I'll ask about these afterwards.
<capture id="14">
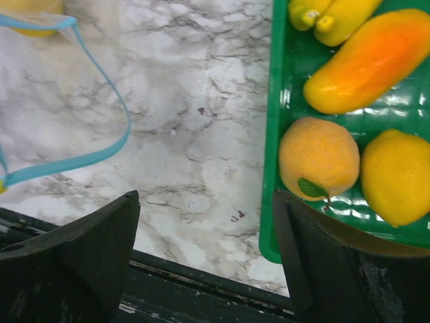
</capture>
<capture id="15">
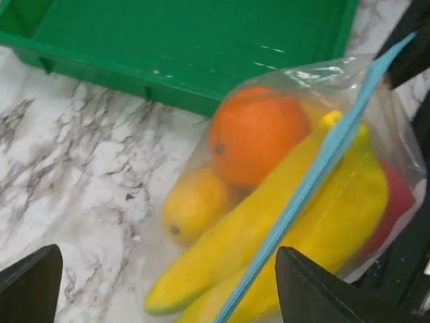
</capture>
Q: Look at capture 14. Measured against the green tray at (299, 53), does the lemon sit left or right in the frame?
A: right
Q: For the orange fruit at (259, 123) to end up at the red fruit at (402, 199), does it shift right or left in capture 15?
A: right
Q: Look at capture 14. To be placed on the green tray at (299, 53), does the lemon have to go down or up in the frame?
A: up
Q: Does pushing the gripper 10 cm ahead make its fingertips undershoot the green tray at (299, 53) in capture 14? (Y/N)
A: Y
